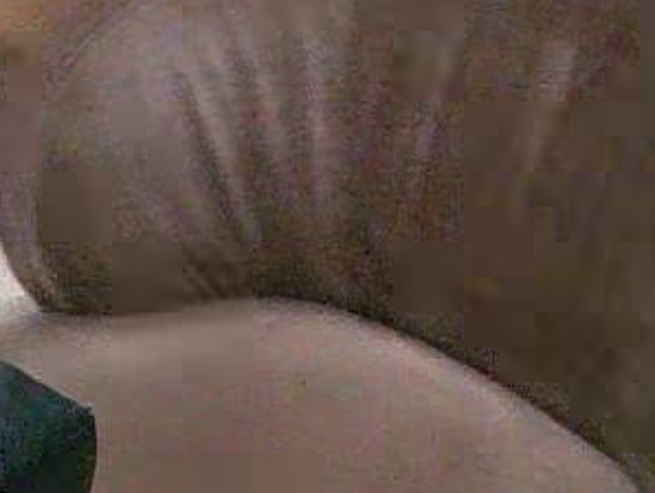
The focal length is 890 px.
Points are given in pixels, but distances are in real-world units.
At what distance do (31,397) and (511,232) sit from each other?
672mm

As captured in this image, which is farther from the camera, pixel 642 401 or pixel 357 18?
pixel 357 18

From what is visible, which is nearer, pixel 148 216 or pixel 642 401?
pixel 642 401

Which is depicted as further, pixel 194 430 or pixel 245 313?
pixel 245 313

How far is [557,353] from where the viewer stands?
72.0 centimetres

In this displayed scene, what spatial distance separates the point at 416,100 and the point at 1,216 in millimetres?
388

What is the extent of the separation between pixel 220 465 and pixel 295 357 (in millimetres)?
163

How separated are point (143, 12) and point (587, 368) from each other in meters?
0.484

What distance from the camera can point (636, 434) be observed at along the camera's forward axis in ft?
2.196

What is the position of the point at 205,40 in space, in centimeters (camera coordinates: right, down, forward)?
(-10.7, -17.8, 80.8)

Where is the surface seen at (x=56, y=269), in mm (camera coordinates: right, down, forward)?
(-249, 22, 823)

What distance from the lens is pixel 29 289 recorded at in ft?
2.798

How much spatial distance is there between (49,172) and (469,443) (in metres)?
0.427

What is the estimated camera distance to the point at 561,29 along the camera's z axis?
2.358ft

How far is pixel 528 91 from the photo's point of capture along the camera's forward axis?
0.727 metres

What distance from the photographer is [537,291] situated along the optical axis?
2.366ft

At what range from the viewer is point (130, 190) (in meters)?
0.808

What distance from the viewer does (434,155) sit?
0.771 metres

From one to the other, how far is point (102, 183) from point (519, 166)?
360 mm

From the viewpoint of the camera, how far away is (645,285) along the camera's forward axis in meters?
0.655

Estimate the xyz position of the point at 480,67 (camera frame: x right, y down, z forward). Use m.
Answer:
(0.125, -0.145, 0.752)
